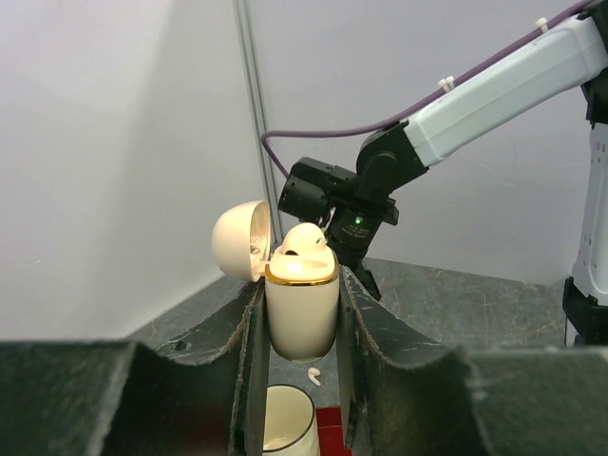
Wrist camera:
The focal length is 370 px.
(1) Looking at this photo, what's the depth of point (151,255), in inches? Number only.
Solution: 31.0
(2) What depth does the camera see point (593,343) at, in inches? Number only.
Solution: 16.5
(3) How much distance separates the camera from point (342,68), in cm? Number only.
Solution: 82.9
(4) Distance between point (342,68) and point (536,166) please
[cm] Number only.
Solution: 44.8
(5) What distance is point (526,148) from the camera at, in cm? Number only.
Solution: 68.8
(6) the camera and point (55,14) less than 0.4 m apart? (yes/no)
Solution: no
